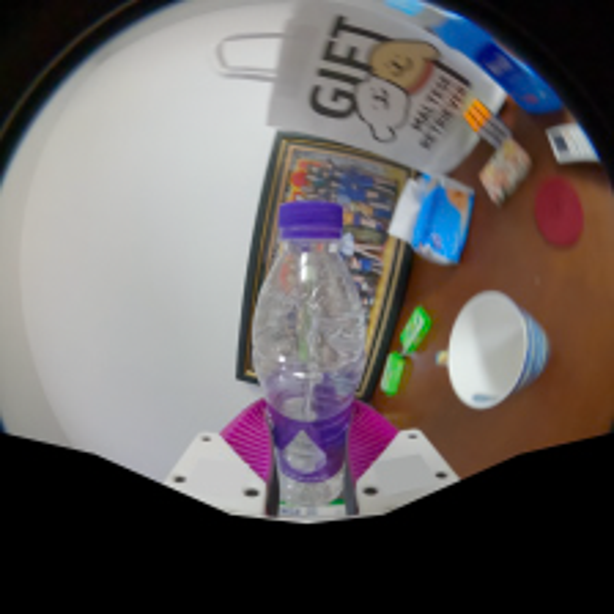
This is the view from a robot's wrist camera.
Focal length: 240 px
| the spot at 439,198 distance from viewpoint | 301mm |
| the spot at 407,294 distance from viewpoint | 486mm |
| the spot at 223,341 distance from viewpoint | 589mm |
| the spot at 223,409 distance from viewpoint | 647mm |
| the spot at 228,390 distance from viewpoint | 629mm |
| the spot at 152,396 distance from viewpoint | 626mm |
